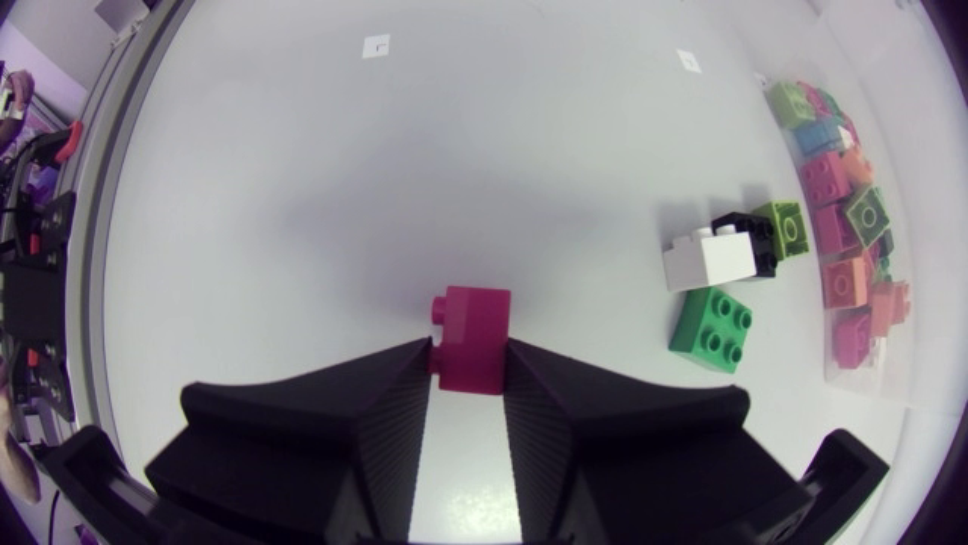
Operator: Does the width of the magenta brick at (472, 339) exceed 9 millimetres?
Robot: yep
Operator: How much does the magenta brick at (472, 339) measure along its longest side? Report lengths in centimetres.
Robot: 3.2 centimetres
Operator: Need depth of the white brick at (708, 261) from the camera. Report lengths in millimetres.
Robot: 112 millimetres
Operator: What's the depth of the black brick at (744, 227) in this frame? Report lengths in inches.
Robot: 5.0 inches
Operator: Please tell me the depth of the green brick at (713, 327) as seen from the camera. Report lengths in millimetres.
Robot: 119 millimetres
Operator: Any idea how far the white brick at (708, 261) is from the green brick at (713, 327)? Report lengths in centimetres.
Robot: 3.2 centimetres
